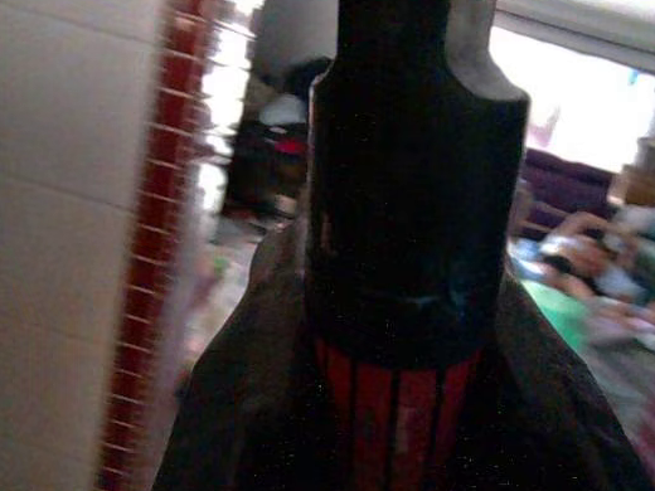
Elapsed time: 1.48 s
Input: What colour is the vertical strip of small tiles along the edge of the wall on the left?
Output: The strip of small tiles is dark red.
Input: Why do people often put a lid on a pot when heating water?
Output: A lid keeps the heat in, so the water boils faster.
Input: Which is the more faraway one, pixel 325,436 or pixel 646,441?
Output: Pixel 646,441, I'd say.
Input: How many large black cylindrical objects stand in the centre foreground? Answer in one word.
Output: One
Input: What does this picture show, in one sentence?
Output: A large dark cylindrical object with red stripes beneath it fills the centre of a blurry view of a cluttered room, with a tiled wall on the left and a bright window on the right.
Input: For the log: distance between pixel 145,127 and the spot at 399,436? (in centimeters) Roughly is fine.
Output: Somewhere around 70 cm.
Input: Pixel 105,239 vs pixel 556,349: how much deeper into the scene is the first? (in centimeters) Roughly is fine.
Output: Pixel 105,239 sits 70 cm further back.
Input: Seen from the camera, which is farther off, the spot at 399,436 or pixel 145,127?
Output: Pixel 145,127.
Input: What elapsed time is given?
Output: The elapsed time given is 1.48 s.
